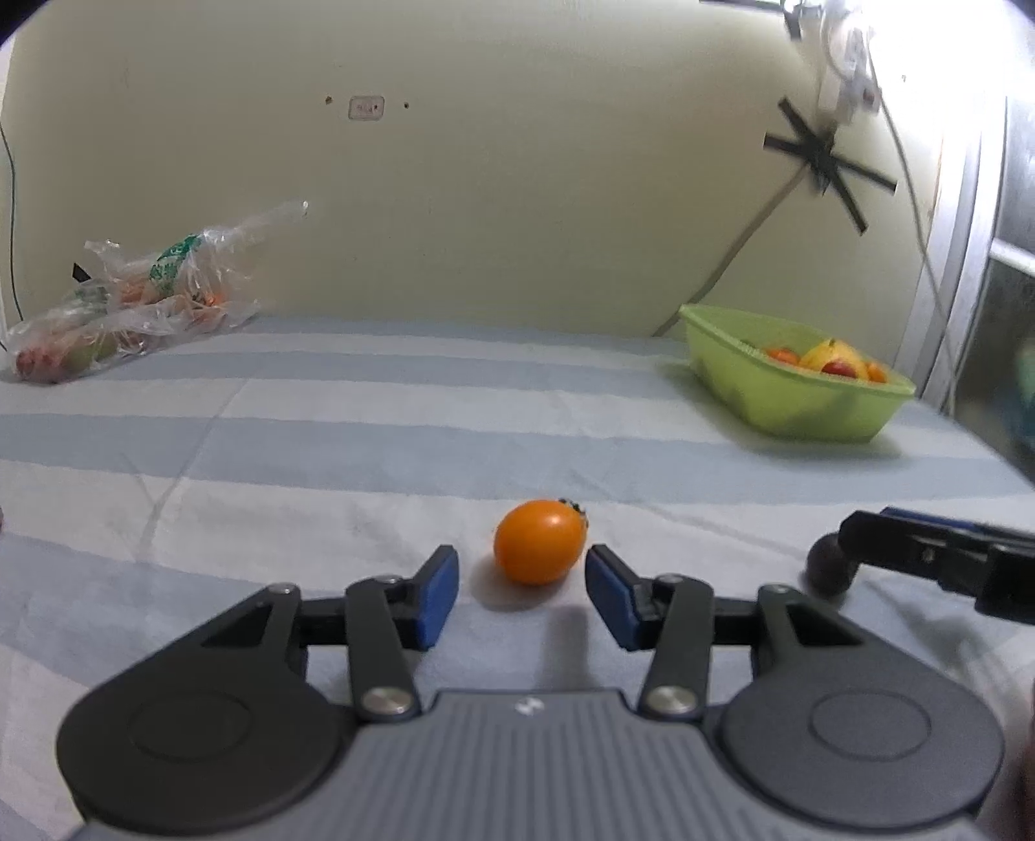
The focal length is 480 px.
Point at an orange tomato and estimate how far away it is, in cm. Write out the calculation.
Position in the image: (541, 538)
Opposite edges: (494, 542), (584, 542)
Size in pixels = 584 - 494 = 90 px
Actual size ≈ 3.1 cm
Distance from the camera = focal length * actual size / size in pixels = 480 * 3.1 / 90 = 16.5 cm
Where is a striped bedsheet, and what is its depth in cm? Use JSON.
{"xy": [317, 453], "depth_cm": 22.8}
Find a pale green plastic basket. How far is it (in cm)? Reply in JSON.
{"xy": [784, 401], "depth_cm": 28.2}
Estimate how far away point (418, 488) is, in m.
0.21
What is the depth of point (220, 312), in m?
0.38
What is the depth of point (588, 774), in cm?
4.7
